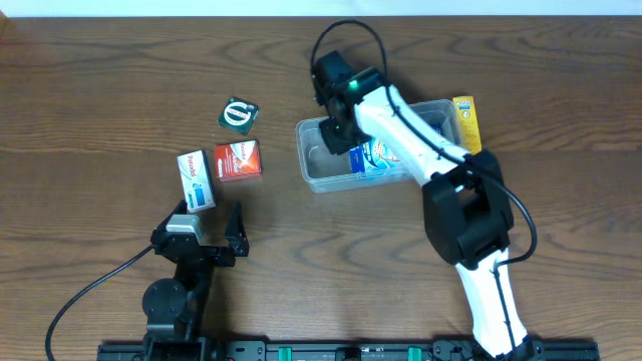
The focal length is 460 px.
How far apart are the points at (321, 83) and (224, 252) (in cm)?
31.3
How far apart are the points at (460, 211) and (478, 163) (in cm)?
5.9
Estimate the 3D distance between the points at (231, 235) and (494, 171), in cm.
38.5
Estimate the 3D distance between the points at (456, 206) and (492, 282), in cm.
14.2
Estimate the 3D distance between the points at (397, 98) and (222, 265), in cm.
37.6
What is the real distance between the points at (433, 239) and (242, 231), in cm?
31.3
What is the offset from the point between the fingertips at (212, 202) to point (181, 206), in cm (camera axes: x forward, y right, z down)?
-0.9, -4.9, 0.6
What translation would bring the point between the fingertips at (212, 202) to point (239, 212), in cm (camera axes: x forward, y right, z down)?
-2.0, 4.8, 1.5
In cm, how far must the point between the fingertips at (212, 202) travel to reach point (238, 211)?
5.6
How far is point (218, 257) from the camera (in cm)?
69.0
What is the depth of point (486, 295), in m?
0.606
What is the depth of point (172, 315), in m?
0.584
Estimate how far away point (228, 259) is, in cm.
70.5
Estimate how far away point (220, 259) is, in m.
0.699
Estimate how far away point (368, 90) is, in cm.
65.2
